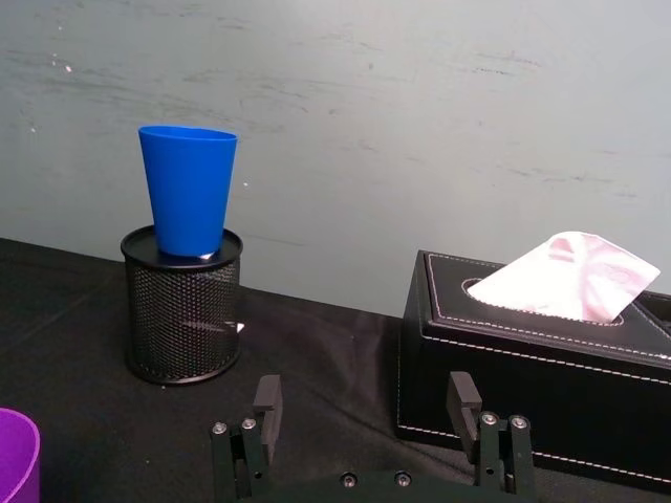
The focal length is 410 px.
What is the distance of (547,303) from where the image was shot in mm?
276

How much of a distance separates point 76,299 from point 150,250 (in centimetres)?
16.2

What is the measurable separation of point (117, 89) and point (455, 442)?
71.6 centimetres

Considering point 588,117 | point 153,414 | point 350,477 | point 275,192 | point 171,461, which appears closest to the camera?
point 350,477

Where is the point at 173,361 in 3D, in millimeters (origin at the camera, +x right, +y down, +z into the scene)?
(-115, 78, 292)

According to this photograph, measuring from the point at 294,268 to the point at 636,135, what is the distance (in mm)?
550

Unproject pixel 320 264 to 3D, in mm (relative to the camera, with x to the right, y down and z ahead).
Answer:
(-25, 22, 722)

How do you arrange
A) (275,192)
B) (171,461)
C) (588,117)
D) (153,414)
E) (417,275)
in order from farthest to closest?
(275,192)
(588,117)
(417,275)
(153,414)
(171,461)

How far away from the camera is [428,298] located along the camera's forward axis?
0.909 feet

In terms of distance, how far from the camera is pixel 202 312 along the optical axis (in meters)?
0.284

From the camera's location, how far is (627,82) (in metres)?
0.541

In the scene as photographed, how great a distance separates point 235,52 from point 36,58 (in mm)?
355

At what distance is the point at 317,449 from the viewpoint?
0.261m

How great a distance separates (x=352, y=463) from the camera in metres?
0.254

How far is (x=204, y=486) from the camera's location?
0.227 m

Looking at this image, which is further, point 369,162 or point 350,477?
point 369,162

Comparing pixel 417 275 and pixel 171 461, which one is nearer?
pixel 171 461

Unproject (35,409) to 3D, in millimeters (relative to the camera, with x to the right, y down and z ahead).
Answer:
(-193, 101, 263)

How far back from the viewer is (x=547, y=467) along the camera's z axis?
268 mm

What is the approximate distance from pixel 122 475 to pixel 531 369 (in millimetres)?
240

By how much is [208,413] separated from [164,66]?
1.896ft

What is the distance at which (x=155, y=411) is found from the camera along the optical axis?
0.274 meters

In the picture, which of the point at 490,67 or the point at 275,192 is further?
the point at 275,192
